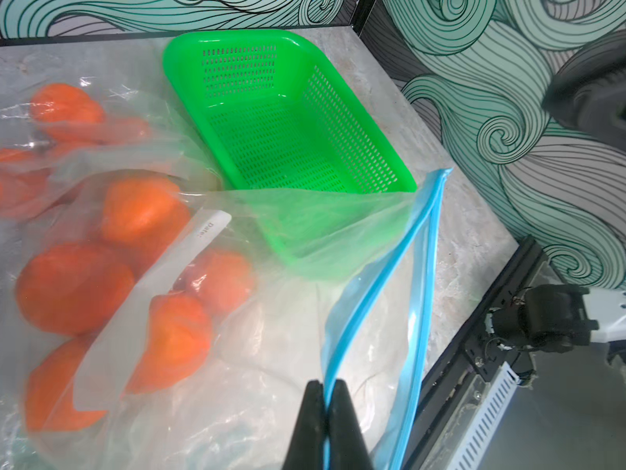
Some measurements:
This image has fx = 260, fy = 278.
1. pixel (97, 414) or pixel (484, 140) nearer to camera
Pixel (97, 414) is closest.
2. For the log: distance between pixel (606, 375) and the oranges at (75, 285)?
Looks like 0.930 meters.
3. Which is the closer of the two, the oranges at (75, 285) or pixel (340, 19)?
The oranges at (75, 285), by the look of it.
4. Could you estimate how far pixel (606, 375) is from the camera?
Pixel (606, 375) sits about 0.539 meters away.
